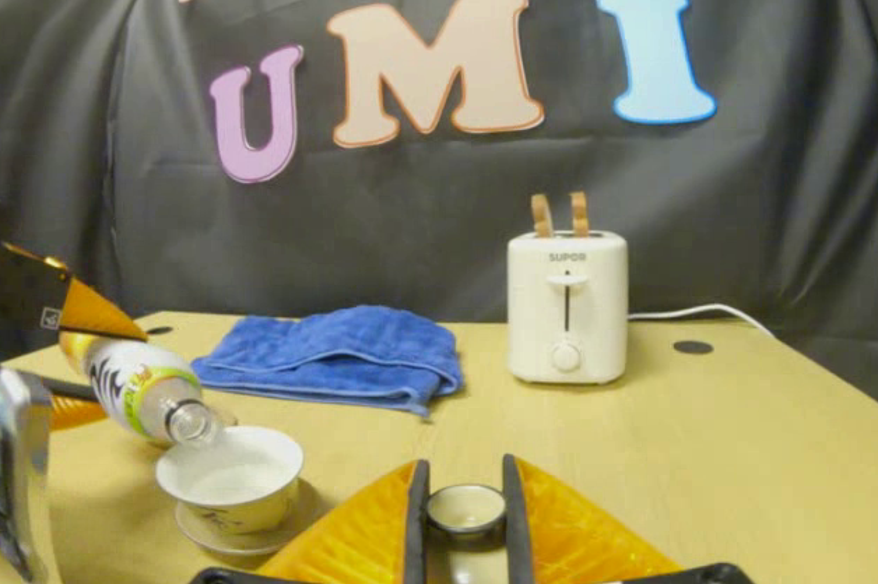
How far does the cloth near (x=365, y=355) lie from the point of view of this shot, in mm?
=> ~479 mm
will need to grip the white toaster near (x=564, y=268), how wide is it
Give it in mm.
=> ~129 mm
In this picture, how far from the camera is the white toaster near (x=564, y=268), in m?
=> ~0.449 m
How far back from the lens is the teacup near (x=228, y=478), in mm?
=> ~199 mm
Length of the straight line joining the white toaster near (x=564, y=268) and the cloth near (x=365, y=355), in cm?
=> ~23.7 cm
